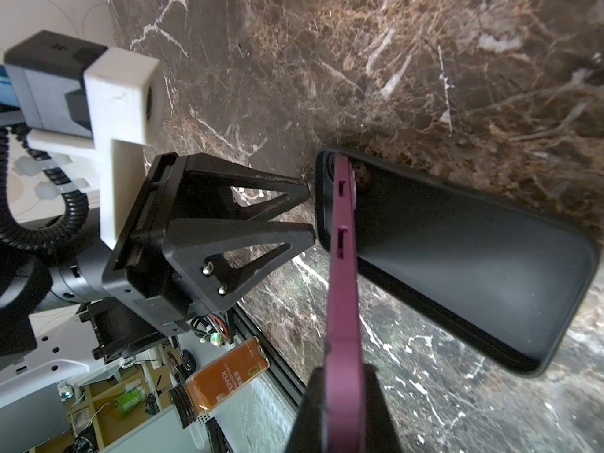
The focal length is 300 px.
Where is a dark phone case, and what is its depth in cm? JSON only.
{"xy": [492, 267], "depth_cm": 13.8}
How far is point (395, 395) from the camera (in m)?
0.22
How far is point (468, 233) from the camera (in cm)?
14.1
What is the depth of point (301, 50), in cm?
19.1
